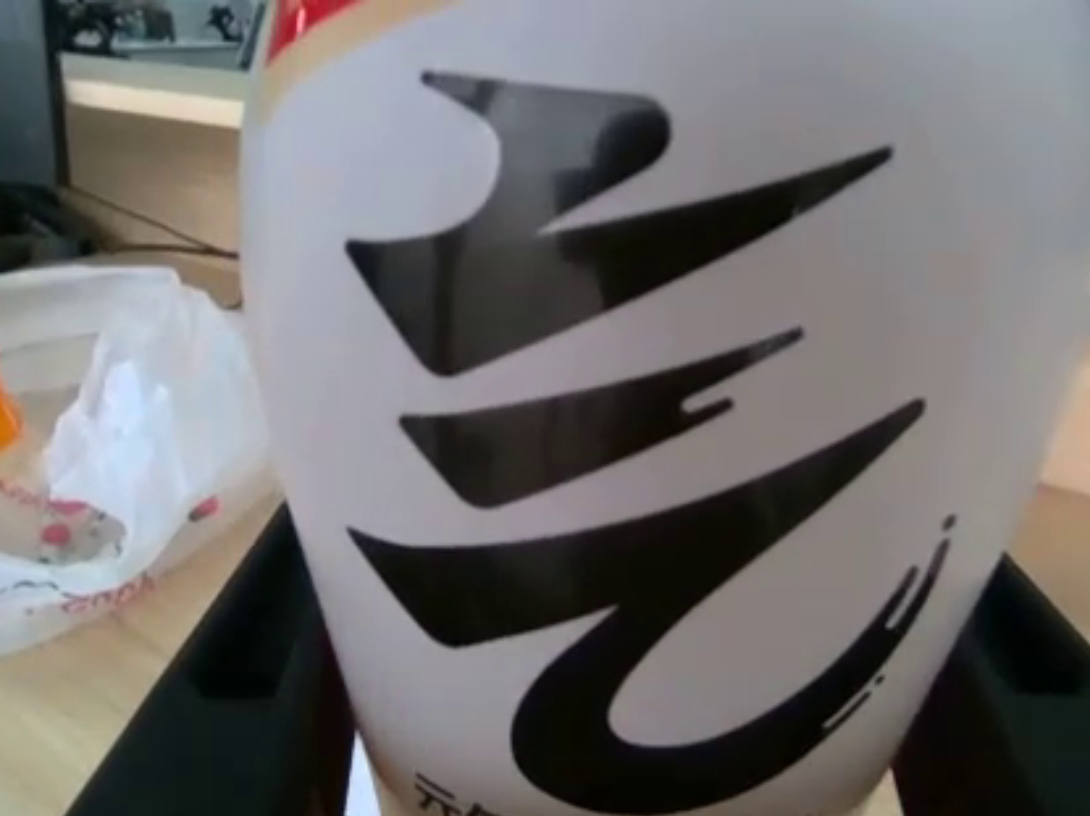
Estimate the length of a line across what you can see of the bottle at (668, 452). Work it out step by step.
Physical size ~ 6.3 cm
Edge pixels: (277, 452), (1041, 452)
Size in the image = 1041 - 277 = 764 px
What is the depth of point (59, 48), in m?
0.628
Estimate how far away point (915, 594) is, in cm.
7.0
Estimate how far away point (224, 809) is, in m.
0.068
